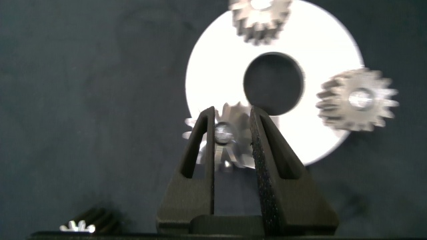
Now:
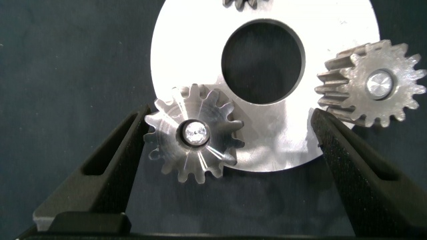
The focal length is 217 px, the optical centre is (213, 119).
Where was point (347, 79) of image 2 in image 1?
[336, 95]
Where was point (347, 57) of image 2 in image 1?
[335, 79]
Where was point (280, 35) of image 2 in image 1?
[286, 64]
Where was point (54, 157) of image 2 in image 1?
[103, 156]
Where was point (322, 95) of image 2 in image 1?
[320, 109]
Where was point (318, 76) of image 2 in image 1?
[317, 94]
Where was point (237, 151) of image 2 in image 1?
hidden
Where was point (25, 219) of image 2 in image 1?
[73, 208]
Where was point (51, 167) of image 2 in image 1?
[99, 164]
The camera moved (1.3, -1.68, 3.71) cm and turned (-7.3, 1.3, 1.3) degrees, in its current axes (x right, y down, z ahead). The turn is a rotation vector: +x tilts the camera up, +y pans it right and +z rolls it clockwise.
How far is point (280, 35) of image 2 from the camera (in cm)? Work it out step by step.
Same point in image 1: (286, 64)
Lens distortion: small
Corrected for the turn = (286, 64) rotated by (7.3, -1.3, -1.3) degrees = (282, 32)
Disparity in y = 32 - 35 = -3 px, too small to triangulate
Estimated depth ~ 13.8 cm
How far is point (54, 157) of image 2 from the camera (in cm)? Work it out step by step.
Same point in image 1: (103, 156)
Lens distortion: small
Corrected for the turn = (103, 156) rotated by (7.3, -1.3, -1.3) degrees = (99, 131)
Disparity in x = 99 - 54 = 45 px
Pixels from centre = 99 - 213 = -114 px
Depth = (focal length * move right - pixels from centre * move ahead) / disparity = (217 * 1.3 - (-114) * 3.71) / 45 = (282.1 - (-422.94)) / 45 = 705.04 / 45 = 15.7 cm
